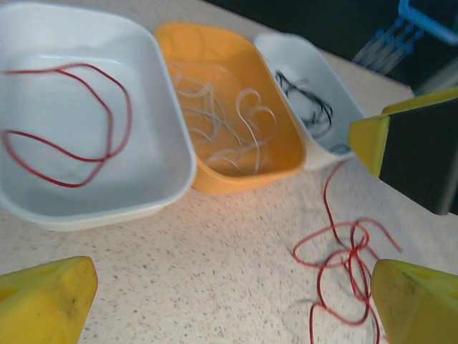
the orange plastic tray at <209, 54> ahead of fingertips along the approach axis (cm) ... 39.9
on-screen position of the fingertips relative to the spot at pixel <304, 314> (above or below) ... above
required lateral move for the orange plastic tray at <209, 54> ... left
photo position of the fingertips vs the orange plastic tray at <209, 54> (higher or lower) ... lower
